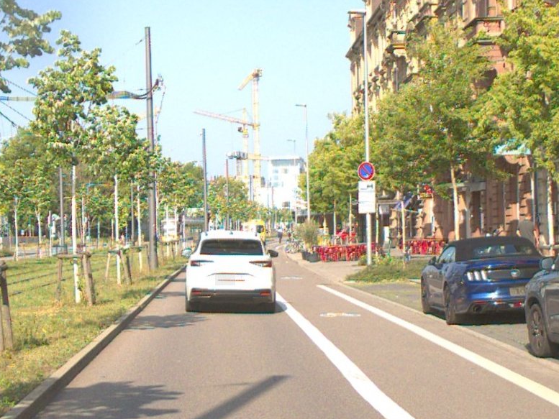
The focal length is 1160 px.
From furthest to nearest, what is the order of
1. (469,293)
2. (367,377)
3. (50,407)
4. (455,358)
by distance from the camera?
(469,293)
(455,358)
(367,377)
(50,407)

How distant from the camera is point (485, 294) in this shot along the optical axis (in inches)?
747

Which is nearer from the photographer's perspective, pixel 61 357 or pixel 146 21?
pixel 61 357

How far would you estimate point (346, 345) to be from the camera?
15.6 metres

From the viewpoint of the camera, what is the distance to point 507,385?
11786 millimetres

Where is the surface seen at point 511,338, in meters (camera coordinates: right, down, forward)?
(3.19, 1.69, 16.04)

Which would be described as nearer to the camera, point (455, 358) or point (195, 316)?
point (455, 358)

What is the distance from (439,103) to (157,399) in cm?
2436

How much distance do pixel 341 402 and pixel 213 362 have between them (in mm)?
3087

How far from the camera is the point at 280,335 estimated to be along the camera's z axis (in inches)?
659

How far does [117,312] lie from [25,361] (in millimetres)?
7158

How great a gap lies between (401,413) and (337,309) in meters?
11.9

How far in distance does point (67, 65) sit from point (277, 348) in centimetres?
1108

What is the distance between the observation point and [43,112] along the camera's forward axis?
77.5 ft

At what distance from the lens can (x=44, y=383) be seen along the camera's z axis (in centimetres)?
1080

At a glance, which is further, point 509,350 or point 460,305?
point 460,305

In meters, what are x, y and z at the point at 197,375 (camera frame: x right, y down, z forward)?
(-0.88, 1.71, 12.47)

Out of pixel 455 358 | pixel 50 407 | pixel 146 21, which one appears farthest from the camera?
pixel 146 21

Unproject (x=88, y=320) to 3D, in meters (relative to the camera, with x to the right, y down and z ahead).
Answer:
(-2.99, 1.67, 18.09)

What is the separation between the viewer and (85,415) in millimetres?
9651

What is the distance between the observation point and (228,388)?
452 inches

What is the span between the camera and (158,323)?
60.9 ft

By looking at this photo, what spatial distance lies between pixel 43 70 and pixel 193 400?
46.0ft
